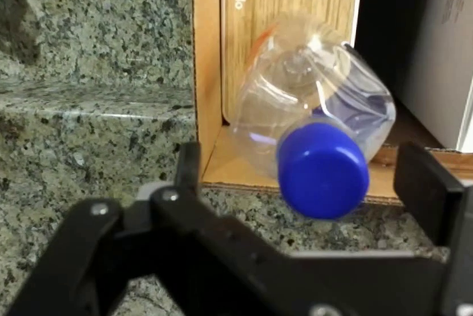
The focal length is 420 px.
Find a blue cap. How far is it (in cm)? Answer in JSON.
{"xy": [323, 175], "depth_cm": 13.7}
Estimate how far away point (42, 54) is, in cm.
50.3
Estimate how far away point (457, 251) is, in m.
0.09
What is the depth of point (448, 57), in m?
0.28
